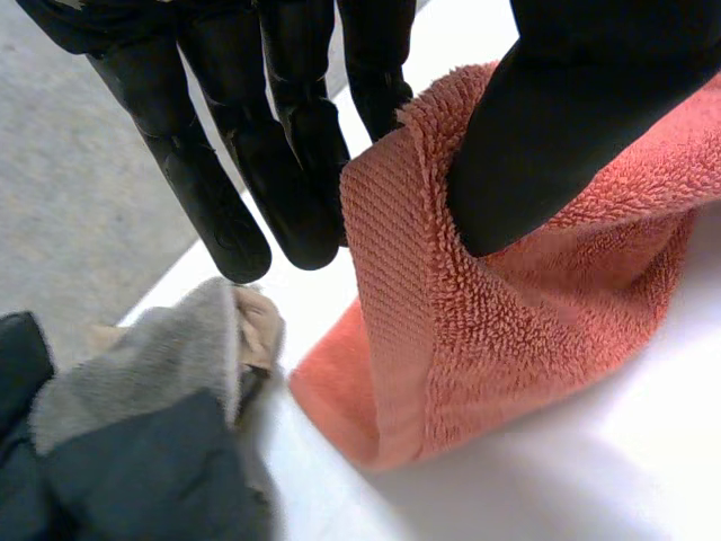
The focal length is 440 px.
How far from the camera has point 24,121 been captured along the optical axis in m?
0.54

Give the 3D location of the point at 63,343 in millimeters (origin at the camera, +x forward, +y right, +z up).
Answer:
(618, -420, -97)

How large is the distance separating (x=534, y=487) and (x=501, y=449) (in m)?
0.02

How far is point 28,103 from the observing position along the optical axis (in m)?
0.54

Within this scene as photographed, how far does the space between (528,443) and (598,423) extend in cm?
3.0

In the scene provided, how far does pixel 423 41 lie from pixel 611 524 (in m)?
0.68

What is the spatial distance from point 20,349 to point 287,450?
0.21 metres

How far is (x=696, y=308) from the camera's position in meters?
0.19

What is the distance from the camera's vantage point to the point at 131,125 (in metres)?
0.61

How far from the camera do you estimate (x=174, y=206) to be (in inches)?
25.98

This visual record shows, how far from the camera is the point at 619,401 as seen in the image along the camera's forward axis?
0.613ft

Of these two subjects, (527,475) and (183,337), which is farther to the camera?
(183,337)

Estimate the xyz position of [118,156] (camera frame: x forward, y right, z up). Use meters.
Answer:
(0.606, -0.335, 0.163)

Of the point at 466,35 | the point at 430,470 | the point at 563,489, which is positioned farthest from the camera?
the point at 466,35

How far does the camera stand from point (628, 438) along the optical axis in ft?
0.58

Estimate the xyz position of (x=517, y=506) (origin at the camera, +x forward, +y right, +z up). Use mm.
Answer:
(183, 65, -97)

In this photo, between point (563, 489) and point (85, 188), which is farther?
point (85, 188)

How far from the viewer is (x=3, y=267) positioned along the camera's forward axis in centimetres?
56.2

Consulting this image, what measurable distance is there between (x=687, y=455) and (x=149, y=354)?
27.9cm

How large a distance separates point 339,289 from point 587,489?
22.4 cm

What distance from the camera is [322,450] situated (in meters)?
0.26

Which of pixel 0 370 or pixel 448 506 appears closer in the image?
pixel 448 506

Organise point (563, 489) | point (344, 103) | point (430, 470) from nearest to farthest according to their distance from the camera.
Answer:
point (563, 489) < point (430, 470) < point (344, 103)
